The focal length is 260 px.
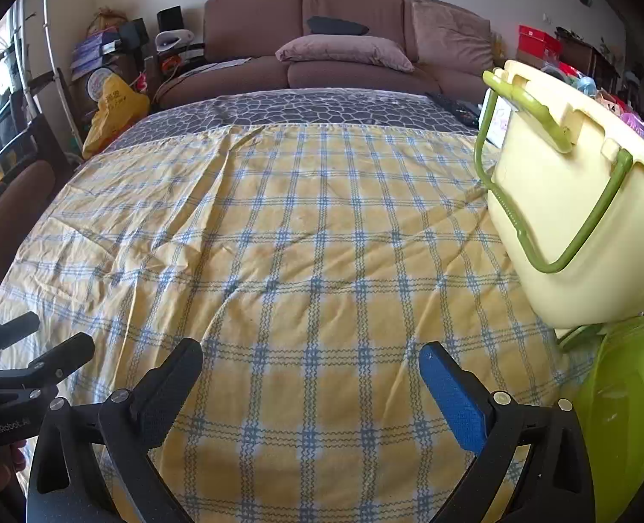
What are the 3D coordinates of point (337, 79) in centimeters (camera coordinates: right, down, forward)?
(6.5, -68.3, 81.9)

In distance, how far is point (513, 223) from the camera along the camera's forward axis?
13.5 centimetres

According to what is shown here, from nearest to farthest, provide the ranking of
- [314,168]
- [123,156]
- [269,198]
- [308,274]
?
[308,274] → [269,198] → [314,168] → [123,156]

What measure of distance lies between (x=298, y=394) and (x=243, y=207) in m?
0.163

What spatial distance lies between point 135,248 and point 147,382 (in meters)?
0.169

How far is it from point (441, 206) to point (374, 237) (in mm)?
83

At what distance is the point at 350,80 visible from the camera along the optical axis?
0.814 meters

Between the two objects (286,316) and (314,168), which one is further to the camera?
(314,168)

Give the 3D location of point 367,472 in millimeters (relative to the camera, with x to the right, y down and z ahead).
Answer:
(23, 102, 96)

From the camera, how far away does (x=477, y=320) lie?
0.150 m

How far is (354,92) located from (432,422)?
1.925ft

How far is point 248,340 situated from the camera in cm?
14.4

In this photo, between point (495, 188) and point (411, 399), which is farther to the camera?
point (495, 188)

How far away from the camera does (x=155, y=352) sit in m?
0.131

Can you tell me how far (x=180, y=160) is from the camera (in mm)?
288

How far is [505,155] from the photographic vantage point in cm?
15.8

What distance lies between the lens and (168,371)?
0.073 meters

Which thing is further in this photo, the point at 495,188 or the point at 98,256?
the point at 98,256

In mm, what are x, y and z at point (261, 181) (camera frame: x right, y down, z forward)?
(-59, -80, 247)

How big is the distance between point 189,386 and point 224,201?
0.183m

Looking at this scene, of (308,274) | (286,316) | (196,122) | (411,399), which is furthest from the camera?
(196,122)

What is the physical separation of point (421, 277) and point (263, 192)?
0.159 meters

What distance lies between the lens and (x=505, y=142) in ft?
0.512
